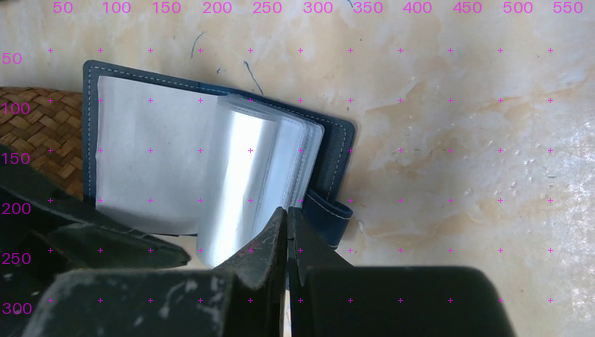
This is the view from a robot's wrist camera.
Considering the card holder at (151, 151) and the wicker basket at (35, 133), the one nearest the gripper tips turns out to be the card holder.
